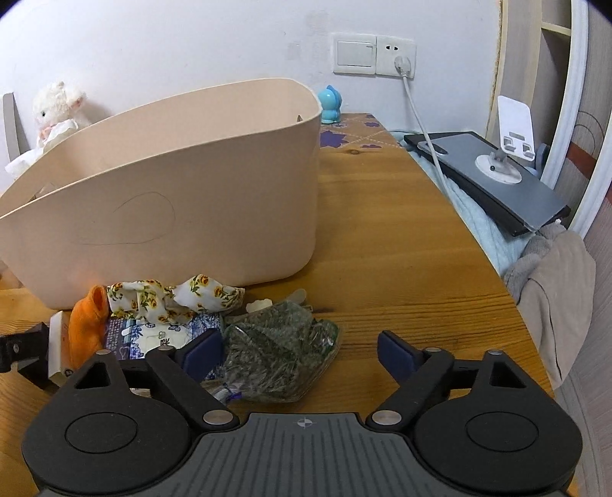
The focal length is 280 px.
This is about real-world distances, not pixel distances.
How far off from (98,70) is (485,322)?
29.85 inches

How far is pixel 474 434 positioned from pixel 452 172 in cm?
48.3

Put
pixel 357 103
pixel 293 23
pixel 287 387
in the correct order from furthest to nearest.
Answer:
pixel 357 103
pixel 293 23
pixel 287 387

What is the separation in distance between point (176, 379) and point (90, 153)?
1.139 feet

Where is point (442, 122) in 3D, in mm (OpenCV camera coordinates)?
(322, -339, 545)

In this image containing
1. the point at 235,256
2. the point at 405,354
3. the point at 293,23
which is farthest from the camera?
the point at 293,23

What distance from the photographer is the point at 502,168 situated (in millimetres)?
408

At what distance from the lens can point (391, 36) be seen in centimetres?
40.6

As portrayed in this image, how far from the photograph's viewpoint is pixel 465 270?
21.4cm

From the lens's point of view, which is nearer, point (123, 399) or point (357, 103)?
point (123, 399)

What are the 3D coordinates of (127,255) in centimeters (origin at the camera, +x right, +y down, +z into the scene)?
(-11.0, -0.8, 15.5)

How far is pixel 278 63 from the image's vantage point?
446mm

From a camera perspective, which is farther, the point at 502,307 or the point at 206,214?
the point at 502,307

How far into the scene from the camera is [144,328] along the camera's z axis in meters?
0.16

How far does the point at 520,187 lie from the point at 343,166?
331 mm

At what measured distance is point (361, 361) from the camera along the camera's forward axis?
0.550ft

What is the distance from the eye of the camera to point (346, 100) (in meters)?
0.51

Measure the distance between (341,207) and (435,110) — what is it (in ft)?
1.51

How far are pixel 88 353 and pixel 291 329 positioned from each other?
0.14 meters

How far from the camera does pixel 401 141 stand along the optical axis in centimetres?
52.9

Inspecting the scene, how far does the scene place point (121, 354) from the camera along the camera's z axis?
14.9 cm

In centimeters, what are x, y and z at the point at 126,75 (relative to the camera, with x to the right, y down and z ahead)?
(-36.6, -40.1, 40.4)

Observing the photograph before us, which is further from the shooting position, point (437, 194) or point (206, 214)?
point (437, 194)
